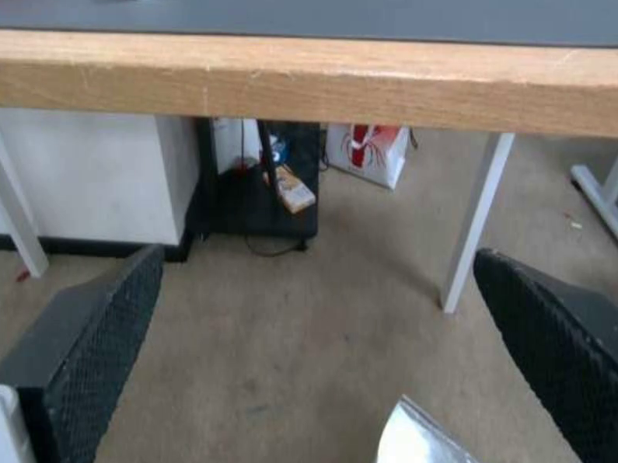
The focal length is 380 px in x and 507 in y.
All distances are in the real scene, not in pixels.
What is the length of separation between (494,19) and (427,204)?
1.22 metres

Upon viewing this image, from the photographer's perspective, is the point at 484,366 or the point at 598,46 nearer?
the point at 598,46

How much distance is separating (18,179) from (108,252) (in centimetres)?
28.8

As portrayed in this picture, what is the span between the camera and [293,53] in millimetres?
206

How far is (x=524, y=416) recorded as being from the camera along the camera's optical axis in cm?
90.9

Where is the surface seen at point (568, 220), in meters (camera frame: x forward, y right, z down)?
(1.396, 0.925, -0.030)

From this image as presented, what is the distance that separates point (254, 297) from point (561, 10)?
3.068 ft

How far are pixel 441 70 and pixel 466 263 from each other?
0.90 m

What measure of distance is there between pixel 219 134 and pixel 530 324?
1.15m

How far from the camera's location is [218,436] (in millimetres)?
832

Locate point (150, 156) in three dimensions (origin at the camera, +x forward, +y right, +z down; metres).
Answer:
(0.990, -0.427, -0.151)

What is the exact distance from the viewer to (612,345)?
0.08m

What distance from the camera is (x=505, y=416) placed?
35.66 inches

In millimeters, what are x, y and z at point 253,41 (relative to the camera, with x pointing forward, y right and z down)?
(215, -32, -81)

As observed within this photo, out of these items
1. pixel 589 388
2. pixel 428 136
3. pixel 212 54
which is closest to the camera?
pixel 589 388

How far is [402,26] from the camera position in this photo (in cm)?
23.3

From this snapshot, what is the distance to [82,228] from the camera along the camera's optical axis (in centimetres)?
111.0

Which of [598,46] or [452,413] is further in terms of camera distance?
[452,413]

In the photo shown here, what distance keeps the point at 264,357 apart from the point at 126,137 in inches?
22.28

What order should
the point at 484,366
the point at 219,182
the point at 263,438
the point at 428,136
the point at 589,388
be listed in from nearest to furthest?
the point at 589,388 → the point at 263,438 → the point at 484,366 → the point at 219,182 → the point at 428,136

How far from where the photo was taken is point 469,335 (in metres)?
1.06

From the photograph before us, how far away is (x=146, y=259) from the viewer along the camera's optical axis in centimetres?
9.5
